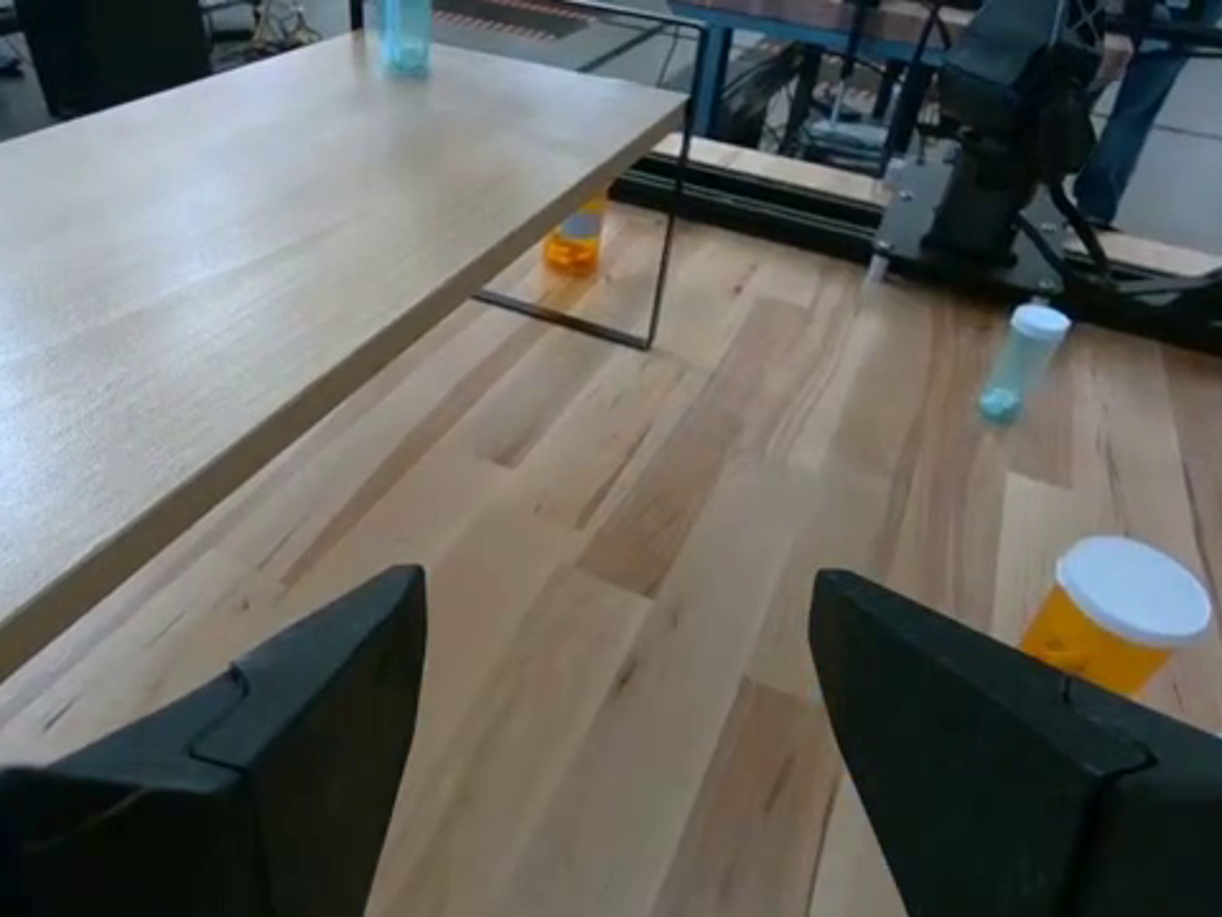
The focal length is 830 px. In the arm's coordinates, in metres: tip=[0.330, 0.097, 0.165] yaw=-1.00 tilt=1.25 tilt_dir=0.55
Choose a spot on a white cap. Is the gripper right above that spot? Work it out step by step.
White cap: pixel (1141, 597)
Spot straight below the gripper: below the image
Gap right in the image: about 0.192 m
Gap up in the image: about 0.116 m
Image right, in the arm's axes = (cos(yaw), sin(yaw)) = (cos(-1.00), sin(-1.00)) = (0.540, -0.841)
Image up, in the arm's axes = (-sin(yaw), cos(yaw)) = (0.841, 0.540)
Move = gap right * image right + gap up * image up = 0.192 * (0.540, -0.841) + 0.116 * (0.841, 0.540) = (0.201, -0.099) m
Goal = tip + move = (0.330, 0.097) + (0.201, -0.099) = (0.531, -0.002) m
Length of the move = sqrt(0.201^2 + (-0.099)^2) = 0.224 m
Lined up (within 0.02 m)? 0.224 >= 0.02, so no
